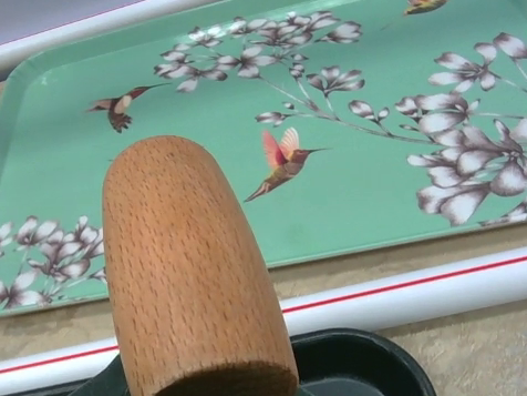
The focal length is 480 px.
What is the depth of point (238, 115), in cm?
36.6
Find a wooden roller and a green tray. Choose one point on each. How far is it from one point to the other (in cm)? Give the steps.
Wooden roller: at (203, 337), depth ≈ 7.7 cm
Green tray: at (451, 93), depth ≈ 32.8 cm
Offset across the image ≈ 21.4 cm
Depth offset = 32.8 − 7.7 = 25.1 cm
Straight-line distance = √(offset across the image² + depth offset²) = √(21.4² + 25.1²) = 33.0 cm
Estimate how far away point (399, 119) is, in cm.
32.6
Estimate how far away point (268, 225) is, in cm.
30.1
